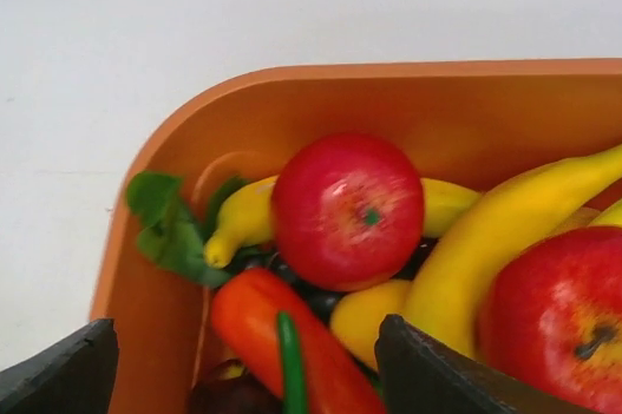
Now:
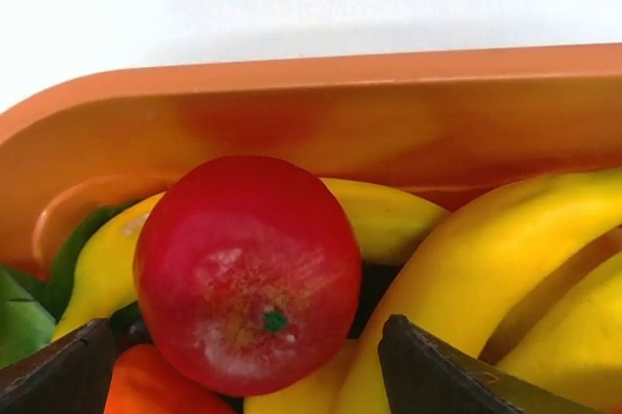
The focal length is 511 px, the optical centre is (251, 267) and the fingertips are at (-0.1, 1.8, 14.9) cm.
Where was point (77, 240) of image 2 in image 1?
[221, 196]
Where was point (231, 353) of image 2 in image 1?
[338, 241]
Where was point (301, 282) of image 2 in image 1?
[388, 195]
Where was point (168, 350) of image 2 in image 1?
[292, 246]
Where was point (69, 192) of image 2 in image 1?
[224, 158]
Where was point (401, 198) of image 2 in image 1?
[450, 185]
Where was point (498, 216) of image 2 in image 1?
[520, 185]
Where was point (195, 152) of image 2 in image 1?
[312, 137]
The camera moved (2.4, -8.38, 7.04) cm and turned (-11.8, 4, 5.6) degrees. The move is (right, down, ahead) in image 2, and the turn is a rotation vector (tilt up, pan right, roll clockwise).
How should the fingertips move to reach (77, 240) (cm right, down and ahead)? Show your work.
Same point in image 1: (221, 196)
Lens distortion: small
Without the rotation = (221, 196) rotated by (11.8, -4, -5.6) degrees = (170, 88)
Parallax in y = 88 - 240 = -152 px
Pixels from centre = 88 - 267 = -179 px
Depth = (focal length * move down - pixels from centre * move ahead) / parallax = (511 * (-8.38) - (-179) * 7.04) / (-152) = (-4282.18 - (-1260.16)) / (-152) = -3022.02 / (-152) = 19.9 cm
Right of the camera = (x - centre x) * depth / focal length = (77 - 251) * 19.9 / 511 = -6.8 cm
Down from the camera = (y - centre y) * depth / focal length = (240 - 267) * 19.9 / 511 = -1.1 cm
Offset = (right, down, depth) - fingertips = (-6.8, -1.1, 19.9) - (-0.1, 1.8, 14.9) = (-6.7, -2.9, 5.0) cm
Would closing now pinch that exact spot? no
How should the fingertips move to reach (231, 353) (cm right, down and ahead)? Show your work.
Same point in image 1: (338, 241)
Lens distortion: small
Without the rotation = (338, 241) rotated by (11.8, -4, -5.6) degrees = (296, 127)
Parallax in y = 127 - 353 = -226 px
Pixels from centre = 127 - 267 = -140 px
Depth = (focal length * move down - pixels from centre * move ahead) / parallax = (511 * (-8.38) - (-140) * 7.04) / (-226) = (-4282.18 - (-985.6)) / (-226) = -3296.58 / (-226) = 14.6 cm
Right of the camera = (x - centre x) * depth / focal length = (231 - 251) * 14.6 / 511 = -0.6 cm
Down from the camera = (y - centre y) * depth / focal length = (353 - 267) * 14.6 / 511 = 2.5 cm
Offset = (right, down, depth) - fingertips = (-0.6, 2.5, 14.6) - (-0.1, 1.8, 14.9) = (-0.5, 0.7, -0.3) cm
Would closing now pinch that exact spot? yes
